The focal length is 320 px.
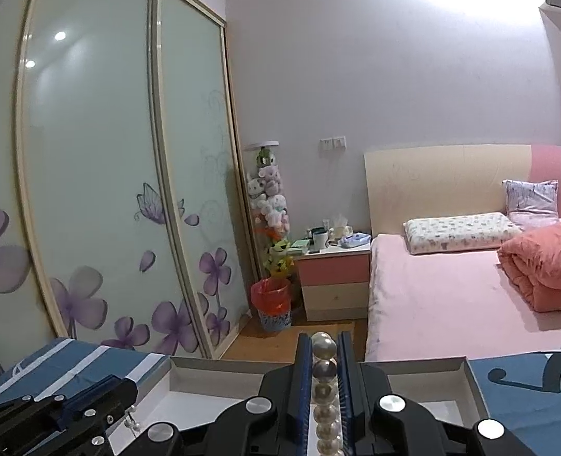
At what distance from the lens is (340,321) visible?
1890mm

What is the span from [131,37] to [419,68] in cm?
173.6

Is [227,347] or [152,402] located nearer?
[152,402]

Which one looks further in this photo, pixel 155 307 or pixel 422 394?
pixel 155 307

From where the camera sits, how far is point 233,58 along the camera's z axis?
7.137 ft

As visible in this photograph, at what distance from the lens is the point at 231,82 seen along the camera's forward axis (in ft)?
7.256

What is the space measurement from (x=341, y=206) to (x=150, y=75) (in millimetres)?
1451

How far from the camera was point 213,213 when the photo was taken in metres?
1.908

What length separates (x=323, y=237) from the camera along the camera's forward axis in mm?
1992

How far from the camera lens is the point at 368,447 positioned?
0.059 metres

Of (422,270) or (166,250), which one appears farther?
(166,250)

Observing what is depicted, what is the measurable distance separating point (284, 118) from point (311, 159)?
353 millimetres

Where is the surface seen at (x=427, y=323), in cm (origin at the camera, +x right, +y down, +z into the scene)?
(46.4, 29.9, 91.1)

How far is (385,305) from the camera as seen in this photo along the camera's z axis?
3.575ft

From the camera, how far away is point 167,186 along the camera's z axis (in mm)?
1497

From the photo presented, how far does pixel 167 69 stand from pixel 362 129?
1.269 meters

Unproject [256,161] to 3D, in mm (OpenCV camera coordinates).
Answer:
(-169, -449, 2131)

